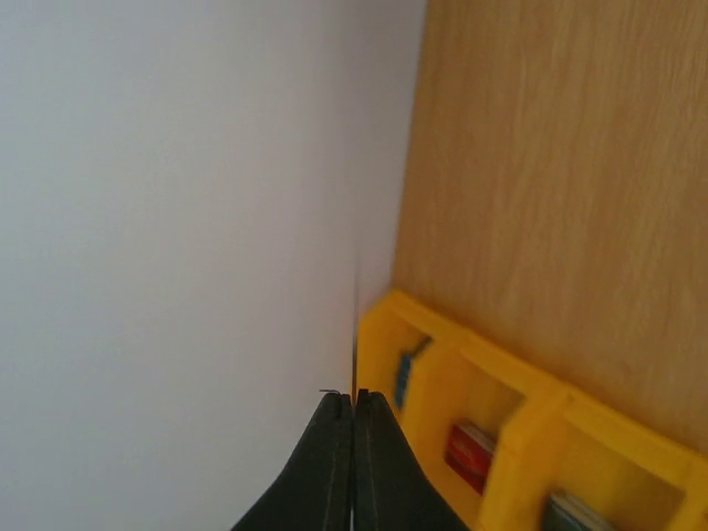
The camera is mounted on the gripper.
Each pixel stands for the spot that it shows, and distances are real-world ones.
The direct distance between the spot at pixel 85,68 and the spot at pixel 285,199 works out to 8.9 in.
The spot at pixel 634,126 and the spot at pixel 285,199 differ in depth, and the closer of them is the spot at pixel 634,126.
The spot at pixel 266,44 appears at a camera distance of 17.9 in.
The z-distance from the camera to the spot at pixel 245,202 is 19.0 in.
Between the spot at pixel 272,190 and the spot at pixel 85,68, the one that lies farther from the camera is the spot at pixel 272,190.
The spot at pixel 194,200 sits 17.8 in from the camera.
